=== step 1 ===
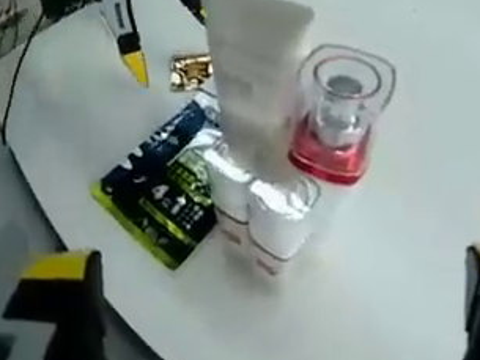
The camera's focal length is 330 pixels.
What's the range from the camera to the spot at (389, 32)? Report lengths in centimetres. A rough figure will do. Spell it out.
Forty-one centimetres.
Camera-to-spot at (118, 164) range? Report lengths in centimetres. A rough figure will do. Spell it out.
Thirty-one centimetres.
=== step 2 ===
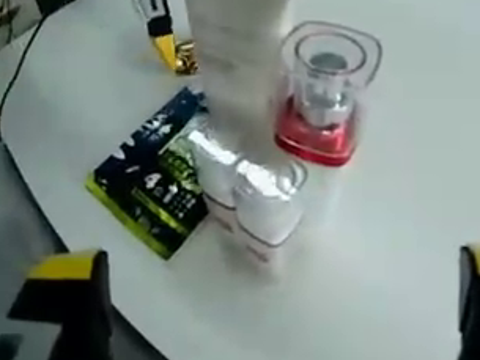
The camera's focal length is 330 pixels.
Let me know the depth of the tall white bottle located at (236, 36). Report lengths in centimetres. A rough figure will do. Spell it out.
Thirteen centimetres.
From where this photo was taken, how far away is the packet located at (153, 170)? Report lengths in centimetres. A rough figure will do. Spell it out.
Twenty-nine centimetres.
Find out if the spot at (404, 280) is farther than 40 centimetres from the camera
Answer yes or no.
No.
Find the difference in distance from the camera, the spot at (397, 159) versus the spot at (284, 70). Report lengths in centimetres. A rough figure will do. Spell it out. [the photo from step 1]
Sixteen centimetres.
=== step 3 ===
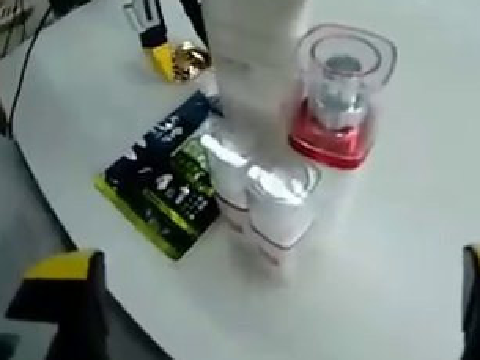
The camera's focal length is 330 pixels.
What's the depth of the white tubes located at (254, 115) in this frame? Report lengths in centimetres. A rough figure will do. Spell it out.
Sixteen centimetres.
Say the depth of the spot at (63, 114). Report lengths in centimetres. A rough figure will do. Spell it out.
Thirty-five centimetres.
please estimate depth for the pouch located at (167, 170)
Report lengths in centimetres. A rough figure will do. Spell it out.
Twenty-nine centimetres.
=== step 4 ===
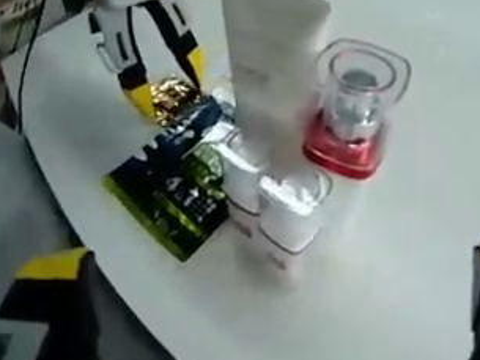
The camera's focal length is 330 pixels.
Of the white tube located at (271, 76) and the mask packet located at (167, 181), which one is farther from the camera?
The mask packet.
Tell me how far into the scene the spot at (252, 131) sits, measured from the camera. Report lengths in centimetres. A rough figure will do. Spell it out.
Seventeen centimetres.
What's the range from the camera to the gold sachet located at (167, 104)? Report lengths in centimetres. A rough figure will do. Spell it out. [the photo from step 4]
Thirty-five centimetres.
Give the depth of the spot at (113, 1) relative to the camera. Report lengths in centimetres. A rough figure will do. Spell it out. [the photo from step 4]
Twenty-two centimetres.
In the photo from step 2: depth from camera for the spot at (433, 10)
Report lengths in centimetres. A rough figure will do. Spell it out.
Forty centimetres.
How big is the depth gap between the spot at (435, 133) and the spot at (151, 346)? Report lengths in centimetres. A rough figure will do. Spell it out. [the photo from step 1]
Eight centimetres.
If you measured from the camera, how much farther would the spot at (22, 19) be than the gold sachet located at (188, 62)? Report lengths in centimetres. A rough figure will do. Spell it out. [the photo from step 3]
Sixty-two centimetres.
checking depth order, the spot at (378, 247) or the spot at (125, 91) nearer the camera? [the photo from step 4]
The spot at (378, 247).
